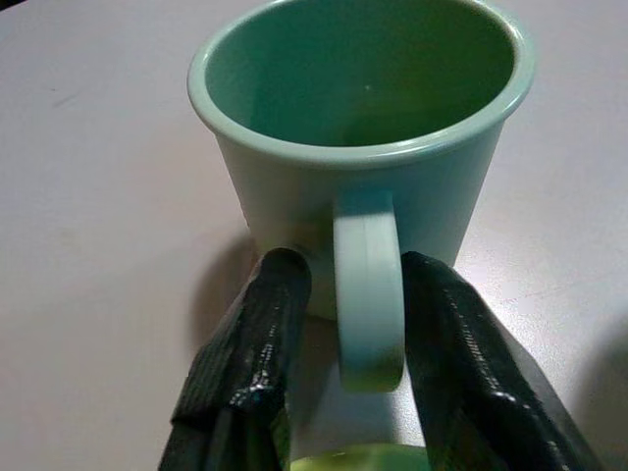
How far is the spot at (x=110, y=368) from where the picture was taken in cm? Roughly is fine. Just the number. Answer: 14
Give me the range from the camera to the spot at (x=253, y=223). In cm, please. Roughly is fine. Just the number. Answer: 11
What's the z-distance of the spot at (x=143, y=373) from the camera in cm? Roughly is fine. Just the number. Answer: 14
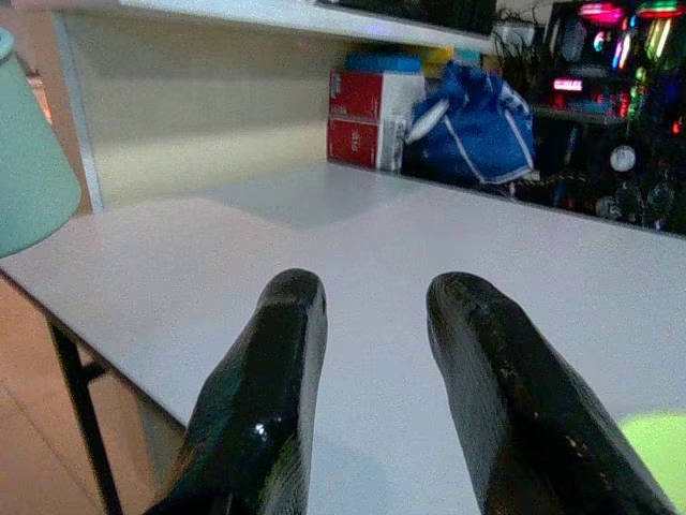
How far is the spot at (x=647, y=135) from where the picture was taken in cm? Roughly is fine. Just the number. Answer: 95
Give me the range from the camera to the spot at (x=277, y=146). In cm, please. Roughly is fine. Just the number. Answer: 89
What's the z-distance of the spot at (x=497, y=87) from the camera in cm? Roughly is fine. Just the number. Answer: 88
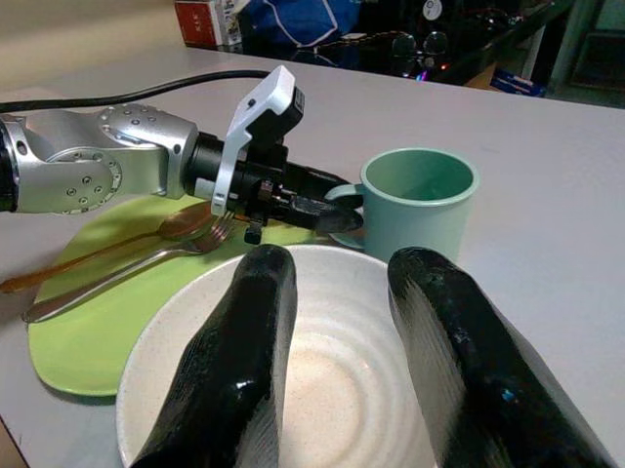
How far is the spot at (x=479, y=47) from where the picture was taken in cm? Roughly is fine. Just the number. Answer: 84
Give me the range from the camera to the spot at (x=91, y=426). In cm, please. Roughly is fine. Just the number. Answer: 22
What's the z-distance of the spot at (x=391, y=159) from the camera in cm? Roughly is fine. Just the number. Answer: 30
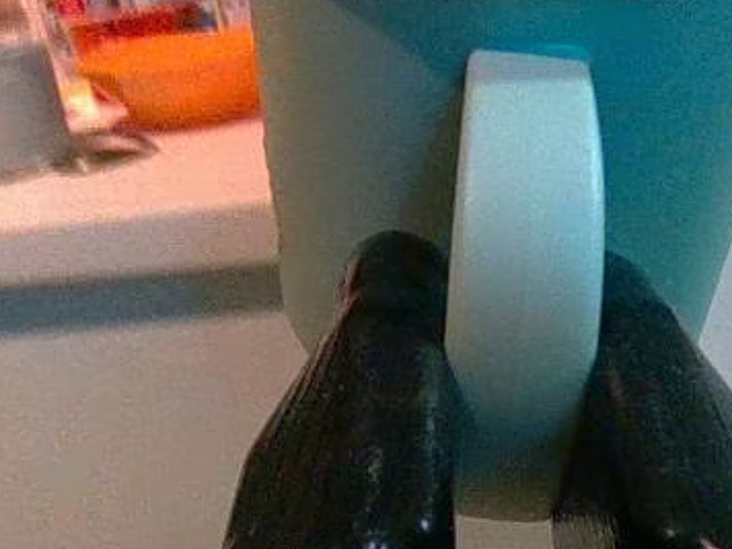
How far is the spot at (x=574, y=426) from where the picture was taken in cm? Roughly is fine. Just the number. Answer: 7
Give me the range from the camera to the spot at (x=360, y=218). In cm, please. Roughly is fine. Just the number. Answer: 11
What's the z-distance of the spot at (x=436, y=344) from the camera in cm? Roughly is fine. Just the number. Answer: 7
